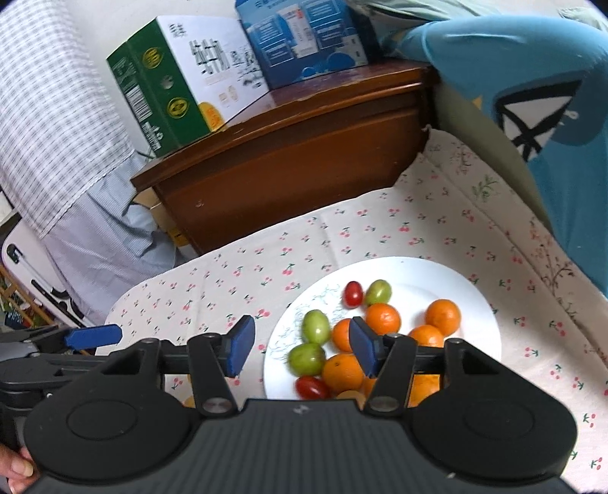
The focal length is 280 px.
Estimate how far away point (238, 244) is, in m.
0.426
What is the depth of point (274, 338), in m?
0.264
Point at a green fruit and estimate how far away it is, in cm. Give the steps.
Location: (307, 357)
Opposite edges: (306, 342), (306, 375)
Apparent span = 375 - 342 = 33 px
Real span ≈ 2.7 cm
Depth = focal length · real span / apparent span = 280 · 2.7 / 33 = 22.9 cm
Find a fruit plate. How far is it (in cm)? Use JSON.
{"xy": [418, 282], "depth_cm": 25.5}
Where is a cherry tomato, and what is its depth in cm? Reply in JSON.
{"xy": [311, 388], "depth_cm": 20.3}
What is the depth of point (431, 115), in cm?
33.1
